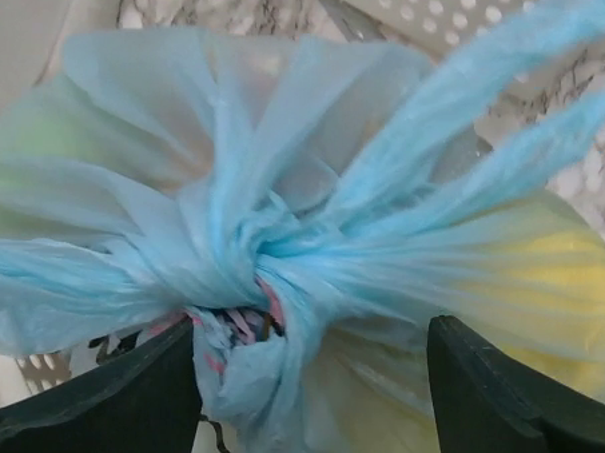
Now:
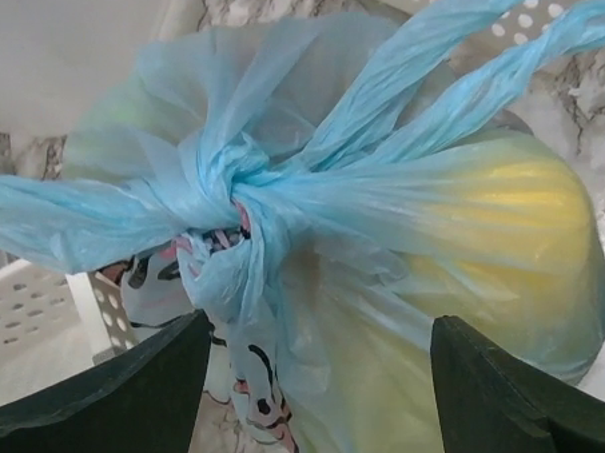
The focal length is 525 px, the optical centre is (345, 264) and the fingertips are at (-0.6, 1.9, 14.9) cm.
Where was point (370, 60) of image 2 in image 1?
[408, 102]
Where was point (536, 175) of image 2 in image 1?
[576, 248]
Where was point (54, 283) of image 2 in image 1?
out of view
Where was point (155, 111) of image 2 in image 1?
[118, 139]
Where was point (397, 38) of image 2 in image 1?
[439, 77]
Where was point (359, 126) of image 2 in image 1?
[393, 180]
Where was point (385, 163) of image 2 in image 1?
[425, 230]
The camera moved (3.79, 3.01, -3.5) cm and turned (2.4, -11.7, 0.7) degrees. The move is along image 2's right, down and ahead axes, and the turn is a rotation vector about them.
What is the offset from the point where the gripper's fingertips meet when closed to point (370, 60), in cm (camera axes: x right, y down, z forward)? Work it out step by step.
Match in image 1: (408, 102)
Lens distortion: small
Corrected for the turn = (408, 102) rotated by (-2.4, 11.7, -0.7) degrees = (518, 118)
Shift in x = 518 - 370 = 148 px
Pixels from centre = 518 - 345 = 173 px
Depth = (focal length * move right - pixels from centre * move ahead) / shift = (525 * 3.79 - 173 * (-3.5)) / 148 = (1989.75 - (-605.5)) / 148 = 2595.25 / 148 = 17.5 cm
Right of the camera = (x - centre x) * depth / focal length = (370 - 345) * 17.5 / 525 = 0.8 cm
Down from the camera = (y - centre y) * depth / focal length = (60 - 264) * 17.5 / 525 = -6.8 cm
From the fingertips = (right, down, depth) - fingertips = (0.8, -6.8, 17.5) - (-0.6, 1.9, 14.9) = (1.4, -8.7, 2.6) cm
Between the fingers? no
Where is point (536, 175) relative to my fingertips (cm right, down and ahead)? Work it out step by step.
Match in image 1: (576, 248)
Lens distortion: small
Corrected for the turn = (576, 248) rotated by (-2.4, 11.7, -0.7) degrees = (718, 266)
Shift in x = 718 - 536 = 182 px
Pixels from centre = 718 - 345 = 373 px
Depth = (focal length * move right - pixels from centre * move ahead) / shift = (525 * 3.79 - 373 * (-3.5)) / 182 = (1989.75 - (-1305.5)) / 182 = 3295.25 / 182 = 18.1 cm
Right of the camera = (x - centre x) * depth / focal length = (536 - 345) * 18.1 / 525 = 6.6 cm
Down from the camera = (y - centre y) * depth / focal length = (175 - 264) * 18.1 / 525 = -3.1 cm
From the fingertips = (right, down, depth) - fingertips = (6.6, -3.1, 18.1) - (-0.6, 1.9, 14.9) = (7.2, -5.0, 3.2) cm
Between the fingers? no
